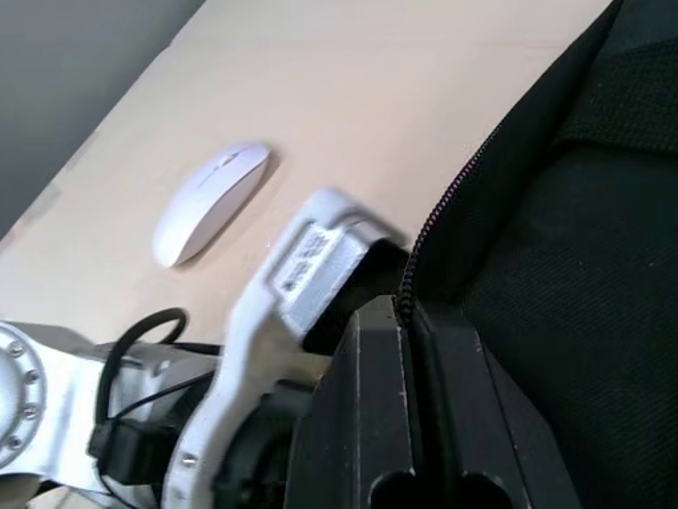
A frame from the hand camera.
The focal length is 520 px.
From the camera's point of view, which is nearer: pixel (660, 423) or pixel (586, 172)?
Pixel (660, 423).
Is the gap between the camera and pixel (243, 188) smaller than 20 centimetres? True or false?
False.
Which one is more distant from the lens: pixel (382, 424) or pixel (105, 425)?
Pixel (105, 425).
